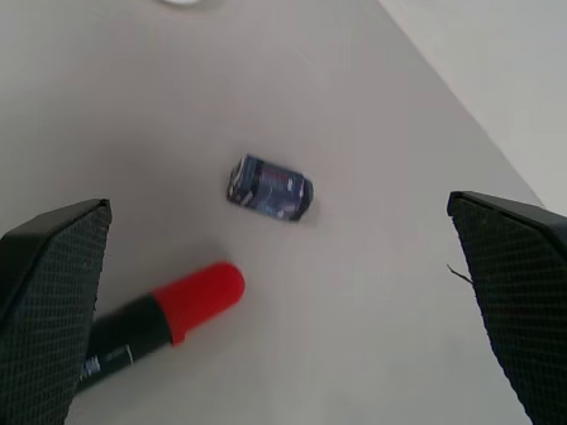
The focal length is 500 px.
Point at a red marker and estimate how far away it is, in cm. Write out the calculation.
Position in the image: (153, 321)
Edges: (143, 298), (166, 344)
Size in the image = √((166 - 143)² + (344 - 298)²) = 51 px
Real size ≈ 1.7 cm
Depth = focal length · real size / size in the image = 500 · 1.7 / 51 = 16.7 cm
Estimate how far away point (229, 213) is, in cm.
21.0
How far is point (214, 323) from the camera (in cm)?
18.7
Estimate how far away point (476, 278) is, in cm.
9.2
